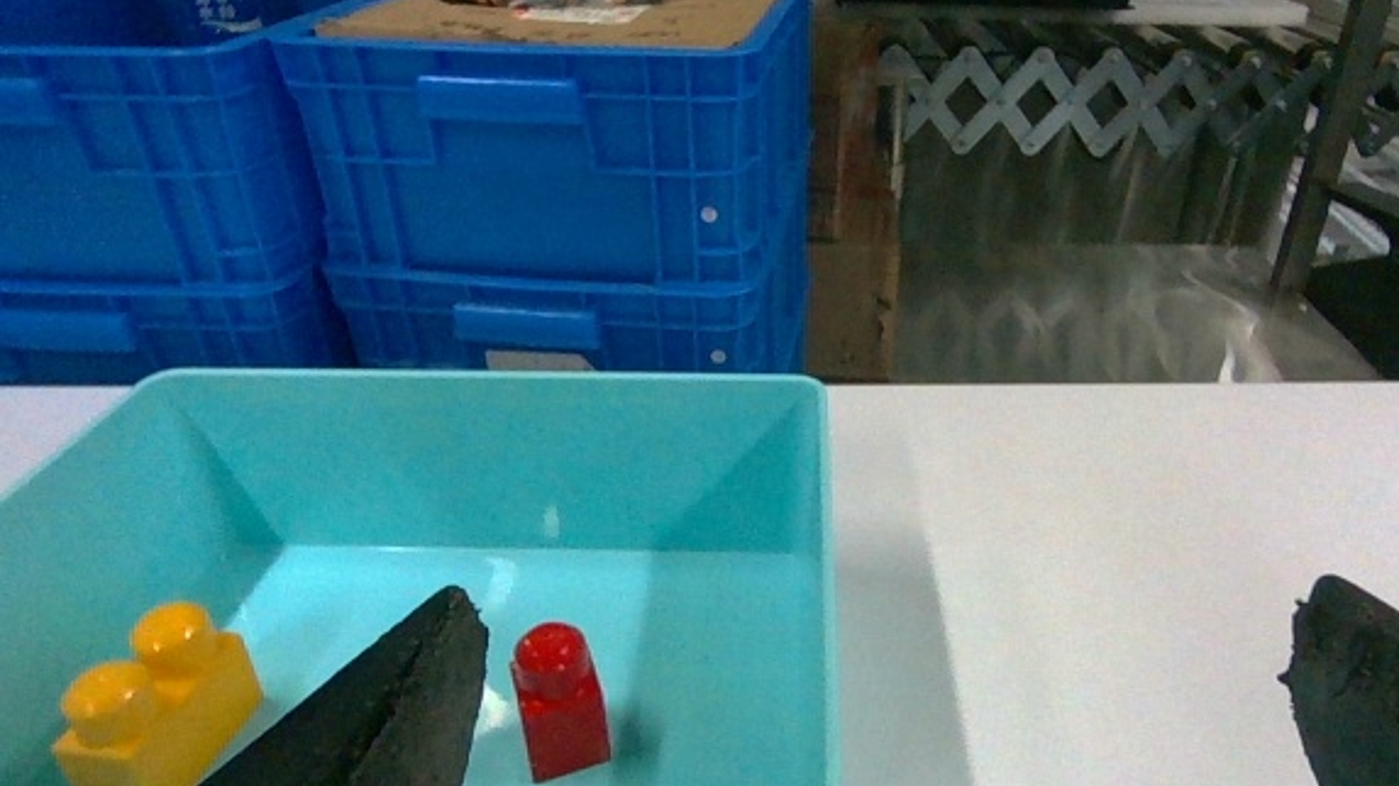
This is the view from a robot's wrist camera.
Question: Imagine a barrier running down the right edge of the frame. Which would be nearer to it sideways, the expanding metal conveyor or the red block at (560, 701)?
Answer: The expanding metal conveyor.

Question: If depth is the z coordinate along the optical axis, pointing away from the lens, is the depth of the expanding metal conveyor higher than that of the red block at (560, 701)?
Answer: Yes.

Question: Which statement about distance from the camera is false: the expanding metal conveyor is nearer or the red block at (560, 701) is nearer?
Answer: The expanding metal conveyor is nearer.

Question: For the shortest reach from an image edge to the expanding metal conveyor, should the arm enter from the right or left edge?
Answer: Right.

